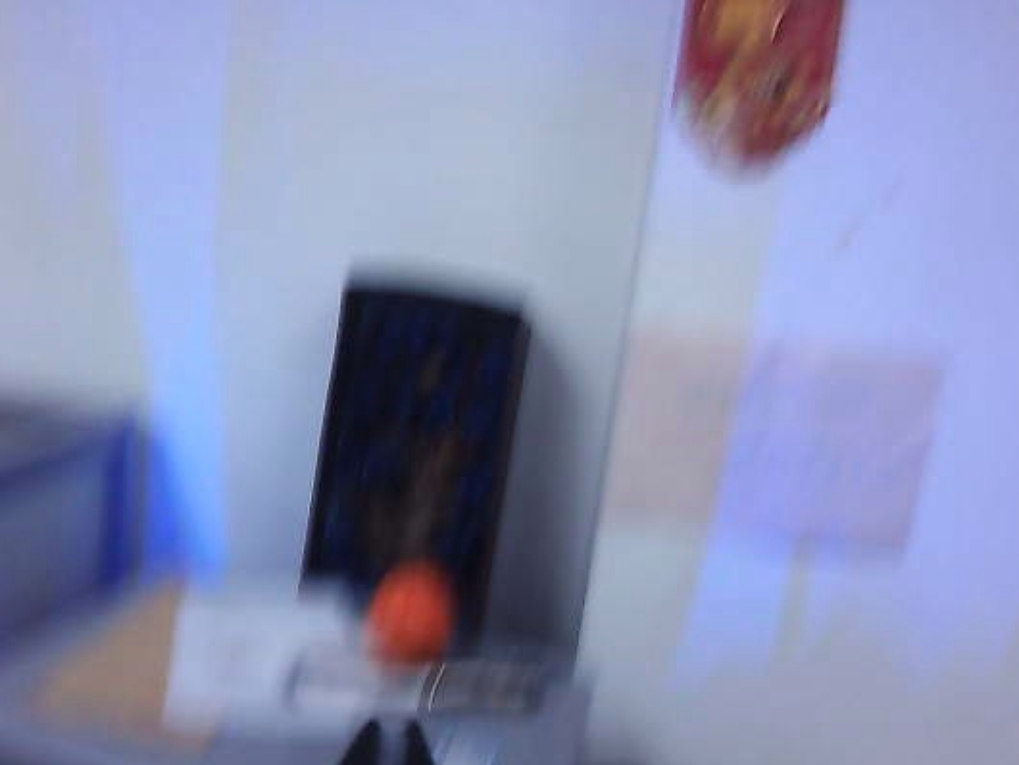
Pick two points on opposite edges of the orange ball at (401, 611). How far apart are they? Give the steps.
True size ≈ 7.3 cm
Edges: (370, 611), (454, 611)
Apparent size = 454 - 370 = 84 px
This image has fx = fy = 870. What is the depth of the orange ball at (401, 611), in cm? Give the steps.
Distance = focal length · true size / apparent size = 870 · 7.3 / 84 = 75.6 cm
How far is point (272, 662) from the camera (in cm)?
71.4
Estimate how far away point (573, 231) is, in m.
1.029
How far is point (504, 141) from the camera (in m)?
1.024
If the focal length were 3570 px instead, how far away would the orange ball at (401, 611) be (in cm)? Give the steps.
Distance = focal length · true size / apparent size = 3570 · 7.3 / 84 = 310.2 cm
